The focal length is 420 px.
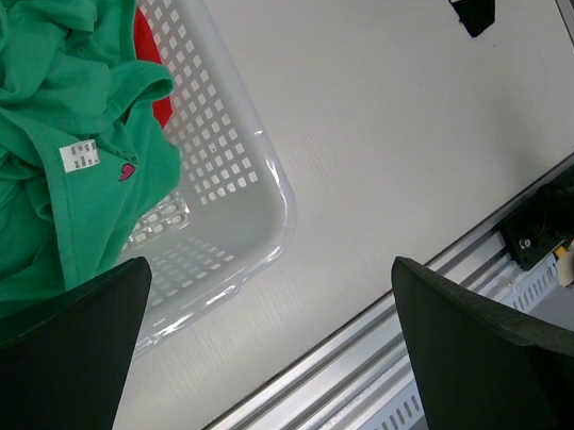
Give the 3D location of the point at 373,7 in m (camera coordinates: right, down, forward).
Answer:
(0.095, -0.227, 0.460)

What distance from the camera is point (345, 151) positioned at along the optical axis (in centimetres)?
42.4

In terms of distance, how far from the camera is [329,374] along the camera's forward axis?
0.389 metres

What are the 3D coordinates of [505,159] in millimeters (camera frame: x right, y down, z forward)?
(276, -71, 534)

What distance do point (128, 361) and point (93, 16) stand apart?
19.9 cm

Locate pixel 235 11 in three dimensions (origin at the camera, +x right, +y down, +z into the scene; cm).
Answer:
(-4.7, -18.8, 38.4)

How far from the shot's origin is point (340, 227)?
1.355 ft

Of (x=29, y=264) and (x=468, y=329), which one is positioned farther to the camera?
(x=29, y=264)

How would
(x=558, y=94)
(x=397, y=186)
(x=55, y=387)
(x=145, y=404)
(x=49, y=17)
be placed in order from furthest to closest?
(x=558, y=94)
(x=397, y=186)
(x=145, y=404)
(x=49, y=17)
(x=55, y=387)

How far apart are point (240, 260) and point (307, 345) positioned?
6.47 inches

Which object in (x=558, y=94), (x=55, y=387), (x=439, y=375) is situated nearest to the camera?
(x=55, y=387)

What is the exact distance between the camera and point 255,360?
0.360 m

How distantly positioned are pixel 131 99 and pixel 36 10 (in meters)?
0.065

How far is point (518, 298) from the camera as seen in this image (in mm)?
514

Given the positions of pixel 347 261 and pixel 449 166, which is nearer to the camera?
pixel 347 261

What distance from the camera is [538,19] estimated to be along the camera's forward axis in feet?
1.951

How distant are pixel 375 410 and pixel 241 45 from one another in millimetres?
371

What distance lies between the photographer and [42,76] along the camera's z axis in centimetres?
20.5

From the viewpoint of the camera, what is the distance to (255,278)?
36.8cm

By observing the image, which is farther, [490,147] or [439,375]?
[490,147]

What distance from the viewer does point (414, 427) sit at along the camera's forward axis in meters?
0.427

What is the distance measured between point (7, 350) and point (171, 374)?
0.282 m

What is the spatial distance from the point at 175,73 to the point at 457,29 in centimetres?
39.0
